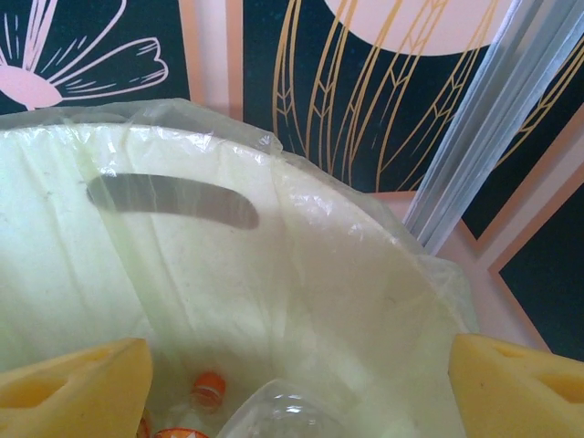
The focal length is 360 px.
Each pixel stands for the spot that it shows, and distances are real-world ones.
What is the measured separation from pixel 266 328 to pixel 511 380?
0.600 ft

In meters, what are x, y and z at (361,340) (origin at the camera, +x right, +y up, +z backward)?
(0.034, -0.056, -0.172)

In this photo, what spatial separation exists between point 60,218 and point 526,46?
355 millimetres

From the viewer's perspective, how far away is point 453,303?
0.399ft

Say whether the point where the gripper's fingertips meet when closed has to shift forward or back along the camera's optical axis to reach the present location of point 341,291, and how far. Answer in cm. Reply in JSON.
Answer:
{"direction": "forward", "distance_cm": 7.8}

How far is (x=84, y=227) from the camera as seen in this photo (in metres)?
0.19

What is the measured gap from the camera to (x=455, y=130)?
0.36 metres

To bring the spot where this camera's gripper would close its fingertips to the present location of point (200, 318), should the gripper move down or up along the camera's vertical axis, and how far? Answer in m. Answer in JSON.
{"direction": "down", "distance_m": 0.032}

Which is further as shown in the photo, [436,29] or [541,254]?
[541,254]

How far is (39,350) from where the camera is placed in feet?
0.71

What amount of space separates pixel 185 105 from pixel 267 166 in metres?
0.05

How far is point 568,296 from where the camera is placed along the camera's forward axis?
0.981ft

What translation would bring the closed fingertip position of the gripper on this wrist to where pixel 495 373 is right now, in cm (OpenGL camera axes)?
(4.0, 0.3, 2.0)

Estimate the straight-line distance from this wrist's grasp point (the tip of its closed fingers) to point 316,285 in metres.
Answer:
0.09

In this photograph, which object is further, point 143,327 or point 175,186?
point 143,327

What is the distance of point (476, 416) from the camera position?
8.1 cm

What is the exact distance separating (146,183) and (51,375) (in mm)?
123

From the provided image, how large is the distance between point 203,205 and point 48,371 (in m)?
0.12

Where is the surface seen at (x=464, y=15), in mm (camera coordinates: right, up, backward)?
(136, 163, -281)

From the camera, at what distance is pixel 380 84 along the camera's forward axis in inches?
12.38

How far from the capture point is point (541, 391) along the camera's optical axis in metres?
0.06

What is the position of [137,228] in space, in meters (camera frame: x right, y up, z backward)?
(-0.086, -0.003, -0.200)

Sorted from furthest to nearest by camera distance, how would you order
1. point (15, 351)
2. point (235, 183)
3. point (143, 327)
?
point (143, 327), point (15, 351), point (235, 183)

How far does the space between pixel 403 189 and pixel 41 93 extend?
0.36 meters

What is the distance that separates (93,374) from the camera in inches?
2.75

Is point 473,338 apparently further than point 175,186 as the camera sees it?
No

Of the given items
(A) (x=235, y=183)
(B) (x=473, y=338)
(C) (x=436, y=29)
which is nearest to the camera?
(B) (x=473, y=338)
